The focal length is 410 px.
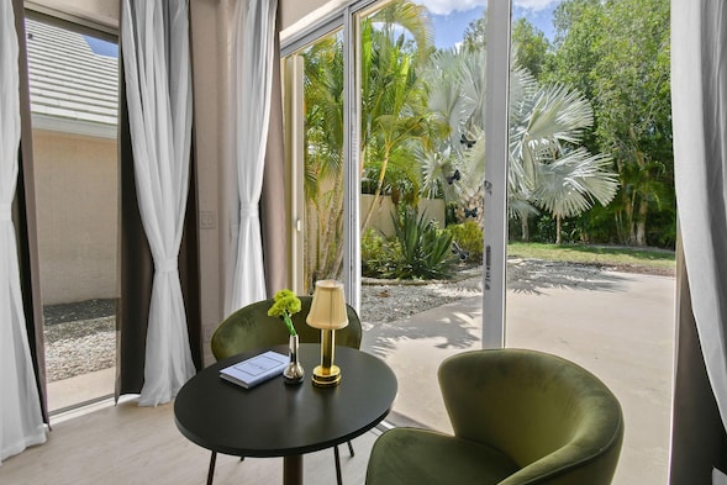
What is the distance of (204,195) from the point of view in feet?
9.92

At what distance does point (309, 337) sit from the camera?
2.11 m

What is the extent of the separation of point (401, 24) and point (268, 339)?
180cm

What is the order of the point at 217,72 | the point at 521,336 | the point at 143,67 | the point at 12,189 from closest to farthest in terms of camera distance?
the point at 521,336, the point at 12,189, the point at 143,67, the point at 217,72

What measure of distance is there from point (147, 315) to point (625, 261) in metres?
2.64

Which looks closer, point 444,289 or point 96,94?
point 444,289

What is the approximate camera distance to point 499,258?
176cm

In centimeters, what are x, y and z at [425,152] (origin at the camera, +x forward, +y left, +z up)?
(206, -32, 46)

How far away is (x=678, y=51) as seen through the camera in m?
1.05

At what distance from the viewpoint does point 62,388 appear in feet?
8.54

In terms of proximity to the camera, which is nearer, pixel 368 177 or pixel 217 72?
pixel 368 177

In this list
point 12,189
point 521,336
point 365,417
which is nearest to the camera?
point 365,417

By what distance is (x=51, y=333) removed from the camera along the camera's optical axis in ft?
8.40

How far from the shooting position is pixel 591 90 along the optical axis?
1483mm

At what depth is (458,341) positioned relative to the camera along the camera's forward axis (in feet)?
6.62

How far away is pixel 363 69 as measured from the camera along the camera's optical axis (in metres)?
2.38

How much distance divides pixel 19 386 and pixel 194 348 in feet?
3.04

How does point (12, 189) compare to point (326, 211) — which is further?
point (326, 211)

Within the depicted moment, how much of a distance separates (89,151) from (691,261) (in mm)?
3111

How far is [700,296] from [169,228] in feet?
8.71

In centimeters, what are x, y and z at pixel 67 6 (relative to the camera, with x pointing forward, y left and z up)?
(240, 170, 136)

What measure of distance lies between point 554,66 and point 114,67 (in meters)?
2.66

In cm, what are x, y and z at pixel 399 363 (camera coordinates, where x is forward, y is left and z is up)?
(232, -20, -68)
